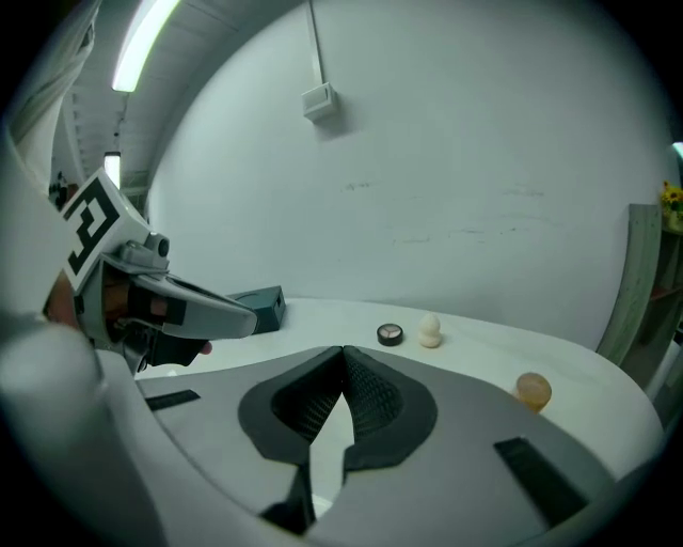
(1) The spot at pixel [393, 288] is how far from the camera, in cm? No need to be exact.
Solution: roughly 42 centimetres
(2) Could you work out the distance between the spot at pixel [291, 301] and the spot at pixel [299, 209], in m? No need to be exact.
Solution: roughly 0.30 metres
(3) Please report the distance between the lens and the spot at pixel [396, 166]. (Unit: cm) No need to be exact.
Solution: roughly 34 centimetres
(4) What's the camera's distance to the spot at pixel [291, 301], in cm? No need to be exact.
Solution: roughly 52 centimetres
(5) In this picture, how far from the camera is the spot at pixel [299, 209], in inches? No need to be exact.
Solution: roughly 18 inches
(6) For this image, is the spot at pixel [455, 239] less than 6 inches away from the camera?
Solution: nope
